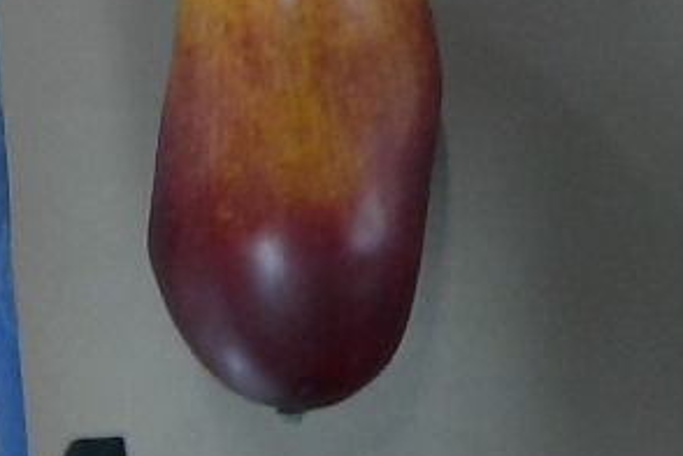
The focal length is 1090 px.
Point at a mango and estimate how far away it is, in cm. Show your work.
Pixel: (296, 173)
Opposite edges: (161, 122), (432, 160)
Span in pixels = √((432 - 161)² + (160 - 122)²) = 274 px
Physical span ≈ 6.5 cm
Distance from the camera = focal length × physical span / span in pixels = 1090 × 6.5 / 274 = 25.9 cm
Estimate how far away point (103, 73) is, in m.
0.29
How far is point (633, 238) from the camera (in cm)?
28.2
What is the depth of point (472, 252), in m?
0.29
